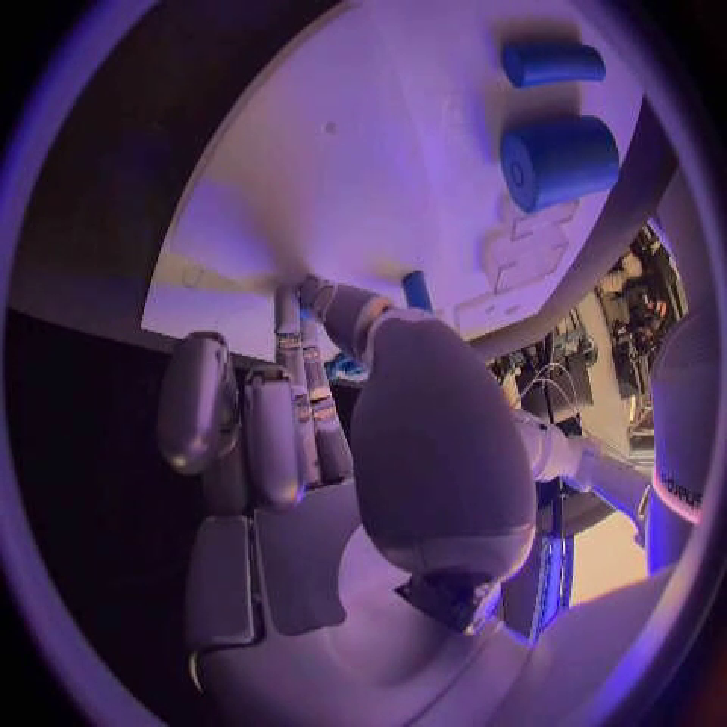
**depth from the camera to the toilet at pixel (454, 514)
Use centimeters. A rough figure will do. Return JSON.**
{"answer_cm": null}

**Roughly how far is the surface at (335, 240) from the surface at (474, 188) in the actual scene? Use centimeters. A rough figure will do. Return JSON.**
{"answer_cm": 8}

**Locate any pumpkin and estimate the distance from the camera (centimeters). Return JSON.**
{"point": null, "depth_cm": null}

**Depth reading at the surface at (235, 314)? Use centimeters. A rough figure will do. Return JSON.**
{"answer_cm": 14}

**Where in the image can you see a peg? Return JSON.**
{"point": [415, 287]}

